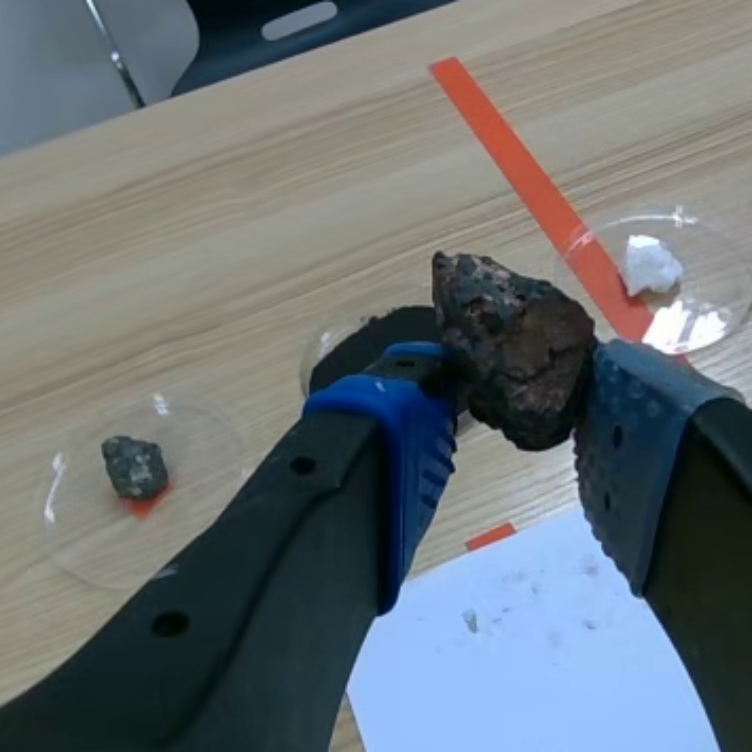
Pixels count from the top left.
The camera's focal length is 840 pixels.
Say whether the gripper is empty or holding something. Holding a rock
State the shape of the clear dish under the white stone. The clear dish is round.
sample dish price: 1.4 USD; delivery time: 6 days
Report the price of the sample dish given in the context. The sample dish price is 1.4 USD.
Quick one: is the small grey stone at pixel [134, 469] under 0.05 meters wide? Yes.
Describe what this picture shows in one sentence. A gripper with blue-tipped jaws holds a dark brown rock above a wooden table with clear round dishes, smaller stones, orange strips and a white sheet of paper.
